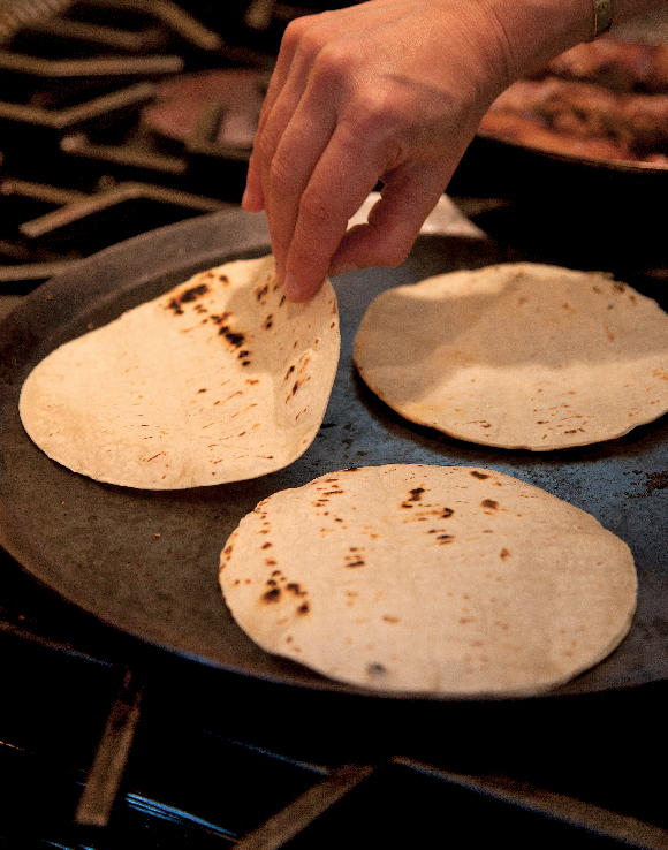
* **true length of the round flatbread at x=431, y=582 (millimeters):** 153
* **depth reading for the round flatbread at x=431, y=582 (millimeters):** 391
